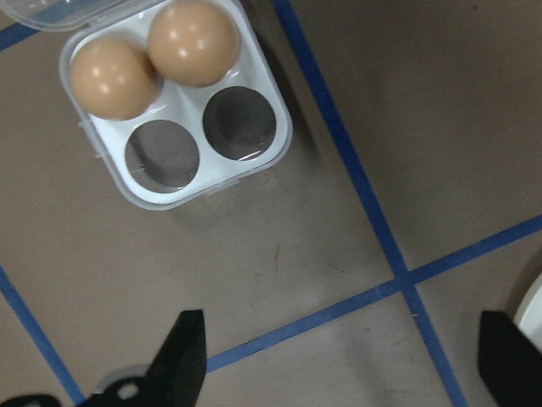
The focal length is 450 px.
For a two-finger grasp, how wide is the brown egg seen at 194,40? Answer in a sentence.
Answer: The brown egg seen at 194,40 has a width of 42 mm.
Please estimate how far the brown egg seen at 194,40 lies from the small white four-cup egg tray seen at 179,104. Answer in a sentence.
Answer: In the real scene, the brown egg seen at 194,40 and the small white four-cup egg tray seen at 179,104 are separated by 45 mm, point to point.
